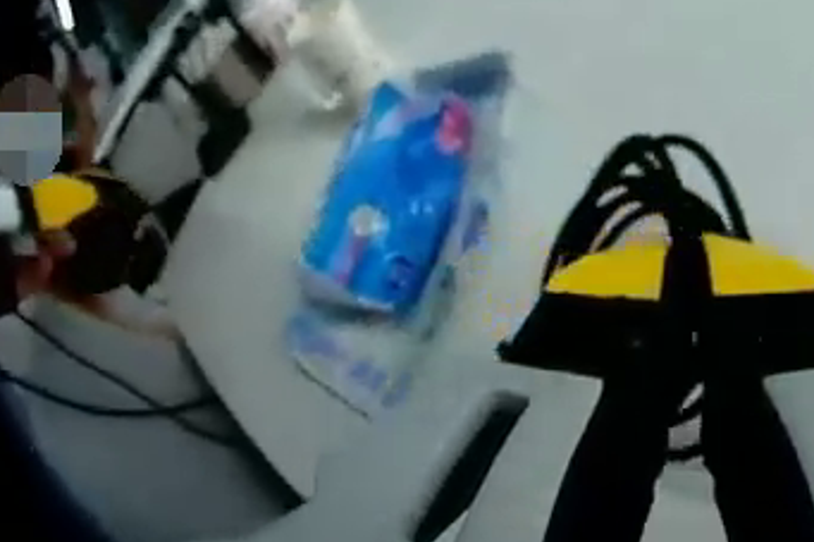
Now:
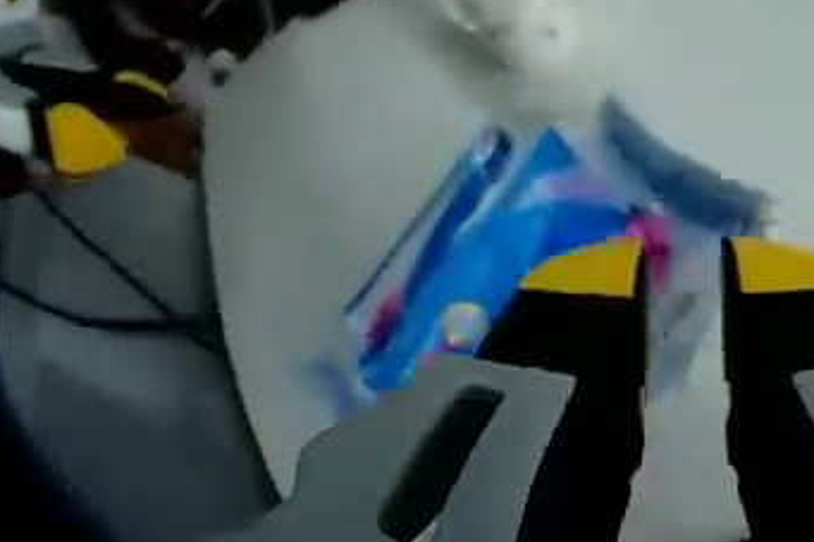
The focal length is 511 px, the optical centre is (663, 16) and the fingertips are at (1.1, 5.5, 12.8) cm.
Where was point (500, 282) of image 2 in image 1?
[377, 189]
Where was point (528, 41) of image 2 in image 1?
[364, 76]
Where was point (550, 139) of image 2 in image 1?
[380, 89]
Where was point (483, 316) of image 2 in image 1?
[380, 215]
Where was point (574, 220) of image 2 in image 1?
[412, 135]
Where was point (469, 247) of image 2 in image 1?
[352, 174]
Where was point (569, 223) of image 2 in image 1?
[410, 139]
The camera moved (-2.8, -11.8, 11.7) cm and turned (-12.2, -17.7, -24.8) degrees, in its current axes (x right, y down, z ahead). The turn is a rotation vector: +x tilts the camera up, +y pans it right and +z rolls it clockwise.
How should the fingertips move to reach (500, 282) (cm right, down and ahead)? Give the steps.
Same point in image 1: (377, 189)
Lens distortion: too large to triangulate
Depth ≈ 16.4 cm
Right of the camera ≈ -6.1 cm
Down from the camera ≈ 9.9 cm
Offset = (right, down, depth) - fingertips = (-6.1, 9.9, 16.4) - (1.1, 5.5, 12.8) = (-7.2, 4.4, 3.6) cm
If I closed now, would that point be between the fingertips? no
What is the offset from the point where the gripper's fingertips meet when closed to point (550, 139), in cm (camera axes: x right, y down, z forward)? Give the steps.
Same point in image 1: (380, 89)
Lens distortion: large, but it mostly cancels out here
With the camera's turn undone = (380, 89) rotated by (12.2, 17.7, 24.8) degrees = (573, -101)
Disparity in y = -101 - 139 = -240 px
Pixels from centre = -101 - 16 = -117 px
Depth = (focal length * move down - pixels from centre * move ahead) / disparity = (511 * (-11.8) - (-117) * 11.7) / (-240) = (-6029.8 - (-1368.9)) / (-240) = -4660.9 / (-240) = 19.4 cm
Right of the camera ≈ -4.5 cm
Down from the camera ≈ 4.9 cm
Offset = (right, down, depth) - fingertips = (-4.5, 4.9, 19.4) - (1.1, 5.5, 12.8) = (-5.6, -0.6, 6.6) cm
If I closed now, would that point be between the fingertips? no
